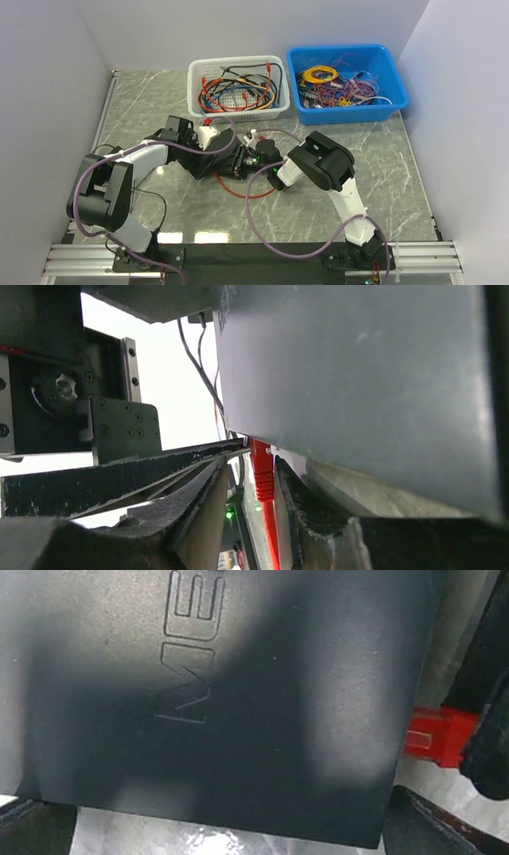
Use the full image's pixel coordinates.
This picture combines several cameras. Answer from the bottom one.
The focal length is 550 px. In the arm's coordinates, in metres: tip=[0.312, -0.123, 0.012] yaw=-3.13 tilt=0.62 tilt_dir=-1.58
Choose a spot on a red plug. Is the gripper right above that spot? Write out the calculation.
Red plug: pixel (432, 734)
Going straight down, the gripper lands at: (227, 795)
Error right in the image ≈ 0.049 m
Error up in the image ≈ 0.021 m
Image right, in the arm's axes = (cos(yaw), sin(yaw)) = (cos(-3.13), sin(-3.13)) = (-1.000, -0.012)
Image up, in the arm's axes = (-sin(yaw), cos(yaw)) = (0.012, -1.000)
Move = error right × image right + error up × image up = 0.049 × (-1.000, -0.012) + 0.021 × (0.012, -1.000) = (-0.049, -0.022) m
Target = tip + move = (0.312, -0.123) + (-0.049, -0.022) = (0.263, -0.145) m
Distance to move = √((-0.049)² + (-0.022)²) = 0.054 m
Lined up (within 0.02 m)? 0.054 ≥ 0.02, so no
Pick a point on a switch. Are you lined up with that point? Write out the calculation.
Switch: pixel (222, 601)
Going straight down, the gripper lands at: (227, 795)
Error right in the image ≈ 0.001 m
Error up in the image ≈ 0.052 m
Image right, in the arm's axes = (cos(yaw), sin(yaw)) = (cos(-3.13), sin(-3.13)) = (-1.000, -0.012)
Image up, in the arm's axes = (-sin(yaw), cos(yaw)) = (0.012, -1.000)
Move = error right × image right + error up × image up = 0.001 × (-1.000, -0.012) + 0.052 × (0.012, -1.000) = (0.000, -0.052) m
Target = tip + move = (0.312, -0.123) + (0.000, -0.052) = (0.312, -0.175) m
Distance to move = √(0.000² + (-0.052)²) = 0.052 m
Lined up (within 0.02 m)? 0.052 ≥ 0.02, so no
